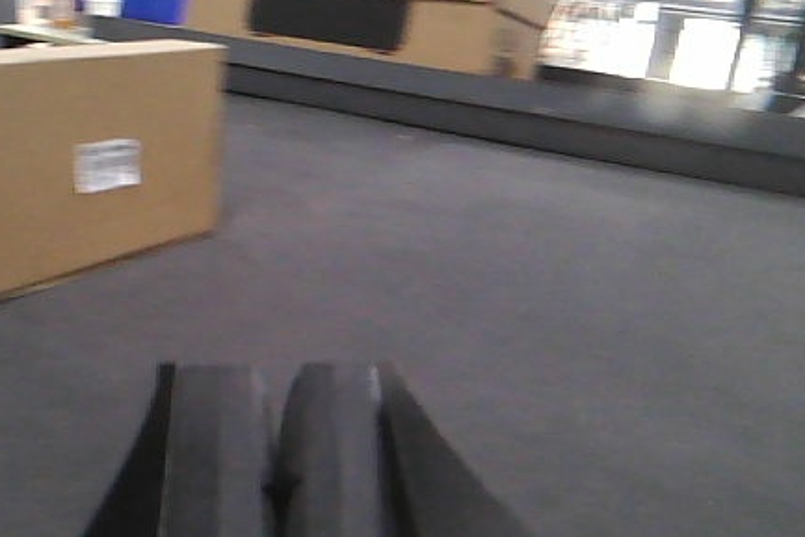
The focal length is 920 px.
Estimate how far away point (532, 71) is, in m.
1.390
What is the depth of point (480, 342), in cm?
56.1
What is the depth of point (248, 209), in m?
0.786
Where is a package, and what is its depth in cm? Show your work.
Pixel: (69, 164)
Opposite edges: (68, 44), (72, 272)
Size in the image = √((72 - 68)² + (272 - 44)²) = 228 px
Physical size ≈ 15.1 cm
Depth = focal length · physical size / size in the image = 920 · 15.1 / 228 = 60.9 cm
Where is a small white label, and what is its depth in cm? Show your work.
Pixel: (106, 164)
Opposite edges: (104, 142), (111, 188)
Size in the image = √((111 - 104)² + (188 - 142)²) = 47 px
Physical size ≈ 3.2 cm
Depth = focal length · physical size / size in the image = 920 · 3.2 / 47 = 62.6 cm
